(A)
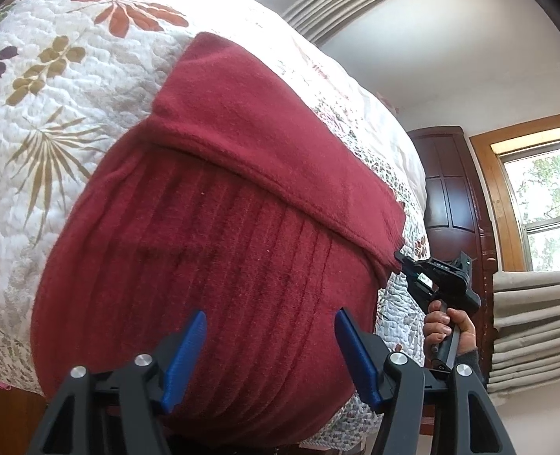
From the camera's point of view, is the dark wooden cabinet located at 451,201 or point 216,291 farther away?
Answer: the dark wooden cabinet located at 451,201
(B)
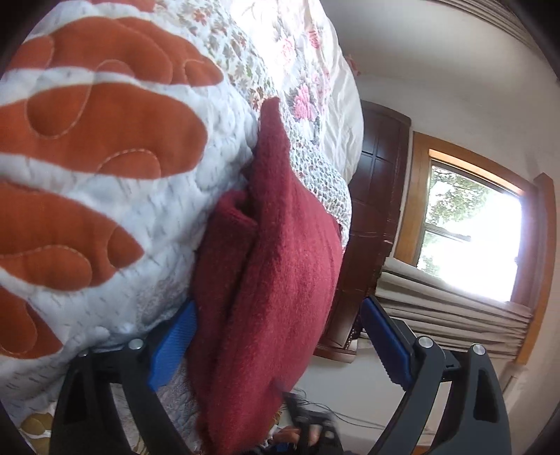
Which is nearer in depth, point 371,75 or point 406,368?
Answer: point 406,368
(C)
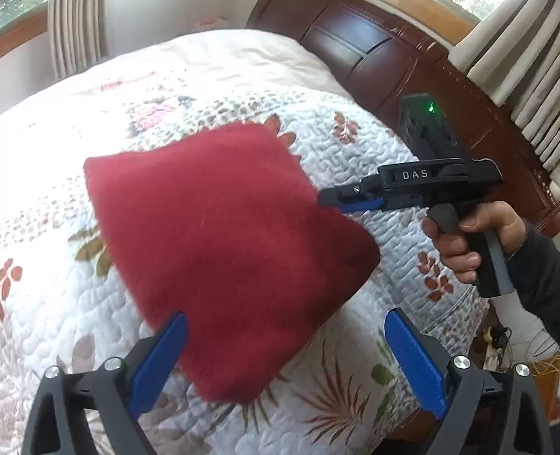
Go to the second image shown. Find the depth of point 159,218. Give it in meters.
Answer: 0.061 m
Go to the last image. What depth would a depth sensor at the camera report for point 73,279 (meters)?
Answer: 0.181 m
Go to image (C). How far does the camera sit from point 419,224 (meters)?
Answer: 0.390 m
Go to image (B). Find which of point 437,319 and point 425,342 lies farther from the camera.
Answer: point 437,319
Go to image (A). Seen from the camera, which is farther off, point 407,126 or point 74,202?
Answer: point 407,126
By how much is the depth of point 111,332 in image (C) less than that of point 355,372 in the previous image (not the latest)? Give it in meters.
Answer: 1.012 m
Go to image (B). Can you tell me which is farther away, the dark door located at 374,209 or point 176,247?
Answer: the dark door located at 374,209
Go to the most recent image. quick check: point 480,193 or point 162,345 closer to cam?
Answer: point 162,345
